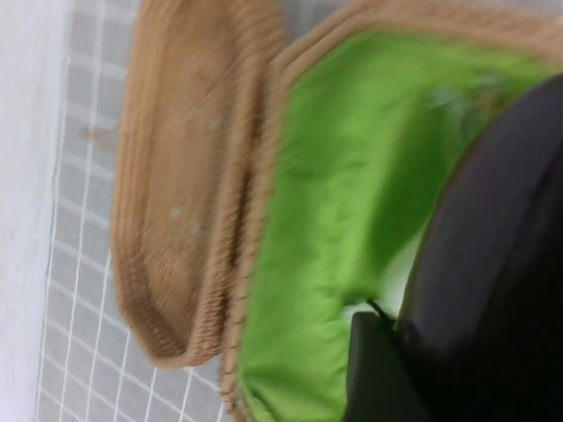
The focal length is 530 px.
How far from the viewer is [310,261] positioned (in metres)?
0.313

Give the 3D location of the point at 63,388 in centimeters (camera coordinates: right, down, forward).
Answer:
(-24.1, 19.7, 58.2)

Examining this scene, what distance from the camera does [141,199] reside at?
0.410 m

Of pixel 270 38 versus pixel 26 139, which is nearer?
pixel 270 38

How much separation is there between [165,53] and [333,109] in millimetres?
154

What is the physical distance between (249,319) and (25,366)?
0.394m

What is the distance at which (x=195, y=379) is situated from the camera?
0.469 m

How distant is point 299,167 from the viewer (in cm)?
29.7

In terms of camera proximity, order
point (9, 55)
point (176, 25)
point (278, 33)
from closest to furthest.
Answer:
point (278, 33) → point (176, 25) → point (9, 55)

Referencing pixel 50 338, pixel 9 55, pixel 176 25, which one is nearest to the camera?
pixel 176 25

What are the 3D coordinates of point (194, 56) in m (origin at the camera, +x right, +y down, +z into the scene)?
(-0.059, -0.106, 0.362)

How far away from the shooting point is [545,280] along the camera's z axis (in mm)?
84

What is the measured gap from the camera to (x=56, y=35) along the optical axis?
0.460 m

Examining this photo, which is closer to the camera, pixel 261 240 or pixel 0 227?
pixel 261 240

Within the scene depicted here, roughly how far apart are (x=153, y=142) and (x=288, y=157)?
0.468 feet

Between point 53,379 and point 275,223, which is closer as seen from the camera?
point 275,223

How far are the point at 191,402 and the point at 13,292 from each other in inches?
8.51

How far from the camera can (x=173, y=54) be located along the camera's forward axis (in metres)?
0.373

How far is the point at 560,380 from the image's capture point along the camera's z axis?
8.2 centimetres

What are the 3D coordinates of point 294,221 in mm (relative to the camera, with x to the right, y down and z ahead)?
(8, 6, 306)

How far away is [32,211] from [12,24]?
178 millimetres

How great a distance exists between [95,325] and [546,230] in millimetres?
519

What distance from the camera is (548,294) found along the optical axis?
83 millimetres
